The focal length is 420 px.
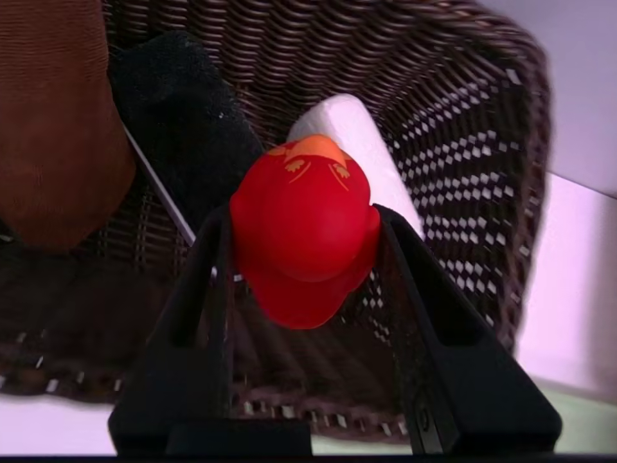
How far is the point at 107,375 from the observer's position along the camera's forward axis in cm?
13.2

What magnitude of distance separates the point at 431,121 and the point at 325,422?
0.569ft

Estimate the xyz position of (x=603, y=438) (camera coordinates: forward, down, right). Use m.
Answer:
(0.339, 0.157, 0.222)

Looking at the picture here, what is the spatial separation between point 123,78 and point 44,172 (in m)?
0.07

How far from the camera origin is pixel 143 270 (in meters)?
0.22

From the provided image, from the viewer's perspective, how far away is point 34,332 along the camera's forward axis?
0.14 m

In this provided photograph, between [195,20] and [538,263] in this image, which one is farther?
[538,263]

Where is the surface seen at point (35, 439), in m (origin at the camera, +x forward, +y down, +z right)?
(0.207, 0.111, -0.146)

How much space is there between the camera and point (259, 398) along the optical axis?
0.15 metres

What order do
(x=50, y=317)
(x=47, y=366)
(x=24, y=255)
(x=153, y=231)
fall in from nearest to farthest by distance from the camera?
(x=47, y=366), (x=50, y=317), (x=24, y=255), (x=153, y=231)

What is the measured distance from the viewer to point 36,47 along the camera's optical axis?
12.5 cm

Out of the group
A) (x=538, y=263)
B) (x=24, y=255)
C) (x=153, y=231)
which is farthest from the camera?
(x=538, y=263)

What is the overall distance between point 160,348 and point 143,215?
6.51 inches

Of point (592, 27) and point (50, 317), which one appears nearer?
point (50, 317)

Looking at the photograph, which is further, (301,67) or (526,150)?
(301,67)

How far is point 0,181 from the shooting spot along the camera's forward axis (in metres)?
0.14

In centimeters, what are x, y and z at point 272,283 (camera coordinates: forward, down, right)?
(11.3, 1.4, -1.0)

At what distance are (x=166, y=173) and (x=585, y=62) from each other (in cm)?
22.0

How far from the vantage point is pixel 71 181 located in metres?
0.15

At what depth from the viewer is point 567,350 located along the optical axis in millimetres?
337

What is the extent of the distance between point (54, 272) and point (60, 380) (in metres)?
0.07

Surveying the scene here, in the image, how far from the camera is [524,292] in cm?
19.7

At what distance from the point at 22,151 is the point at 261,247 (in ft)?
0.34
